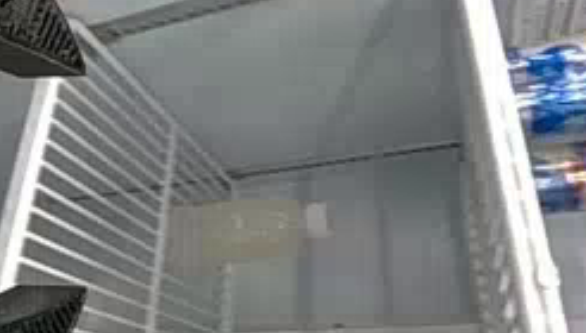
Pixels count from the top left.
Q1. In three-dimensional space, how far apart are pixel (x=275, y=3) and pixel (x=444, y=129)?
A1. roughly 0.256 m

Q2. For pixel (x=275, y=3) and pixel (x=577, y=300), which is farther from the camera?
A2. pixel (x=577, y=300)

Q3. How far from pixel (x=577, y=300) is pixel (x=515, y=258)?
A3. roughly 0.376 m

